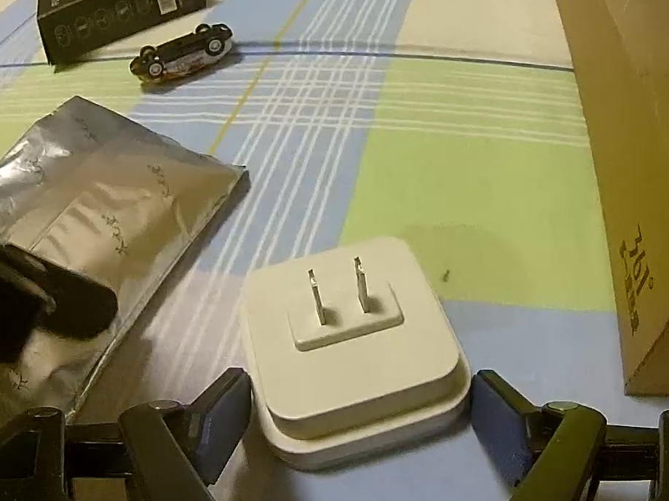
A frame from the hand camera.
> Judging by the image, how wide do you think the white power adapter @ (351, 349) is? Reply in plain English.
The span of the white power adapter @ (351, 349) from edge to edge is 51 millimeters.
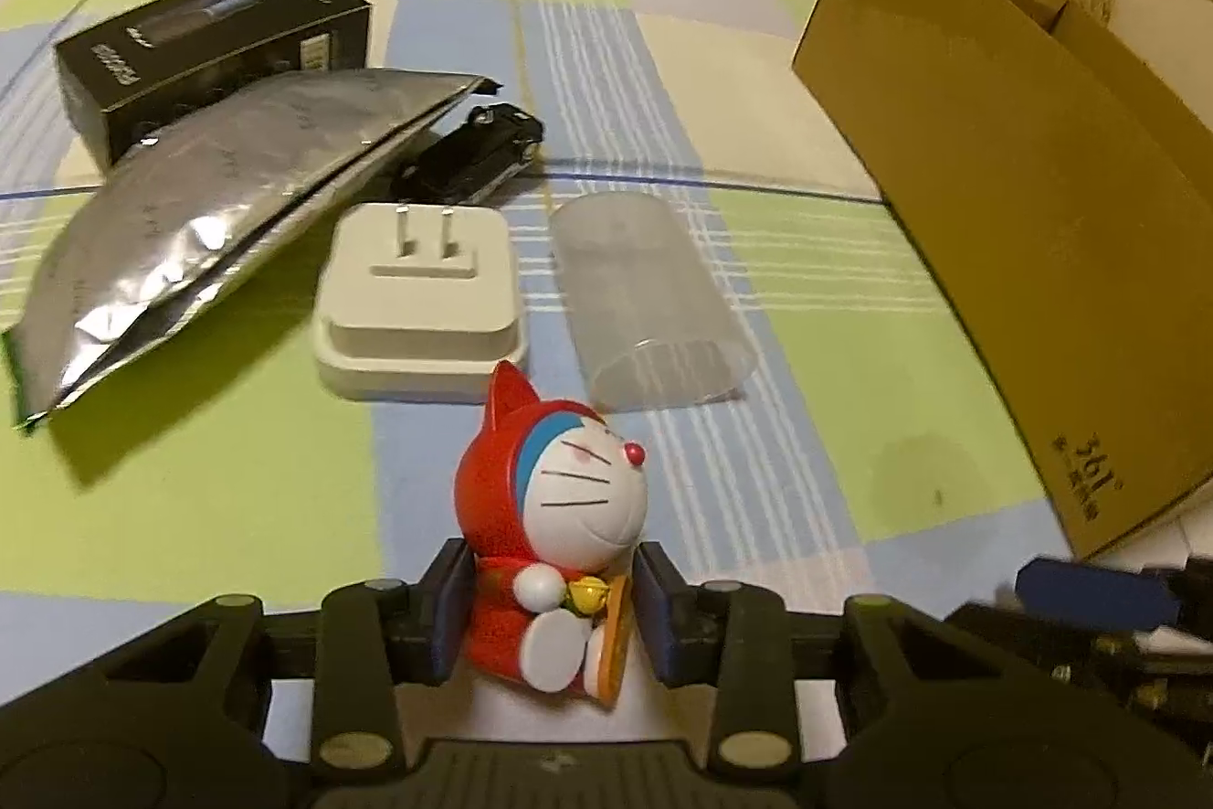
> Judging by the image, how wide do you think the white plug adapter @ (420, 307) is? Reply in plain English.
The span of the white plug adapter @ (420, 307) from edge to edge is 60 millimeters.
